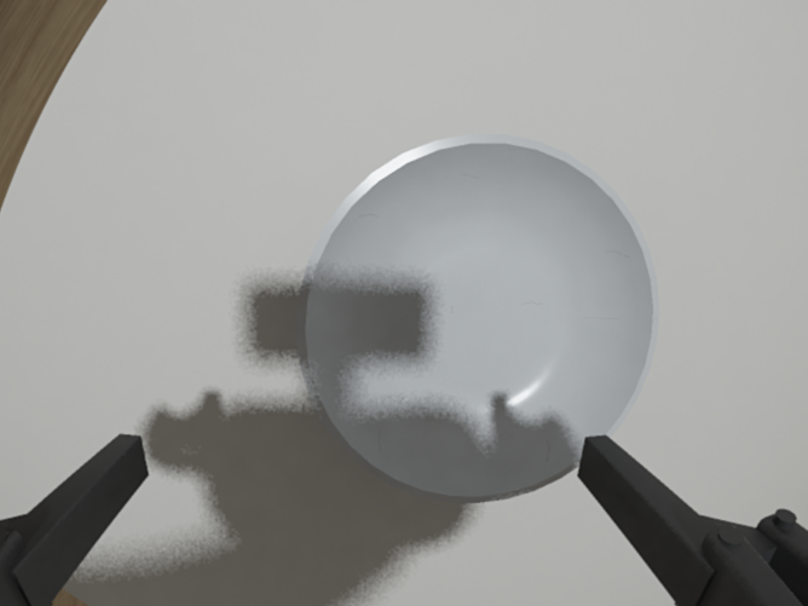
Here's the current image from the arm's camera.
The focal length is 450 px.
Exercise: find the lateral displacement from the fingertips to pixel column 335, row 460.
1.2 cm left
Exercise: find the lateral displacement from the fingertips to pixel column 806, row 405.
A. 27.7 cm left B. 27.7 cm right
B
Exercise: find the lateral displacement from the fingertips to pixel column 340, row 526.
1.1 cm left
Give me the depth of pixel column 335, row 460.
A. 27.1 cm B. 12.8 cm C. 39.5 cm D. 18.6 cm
D
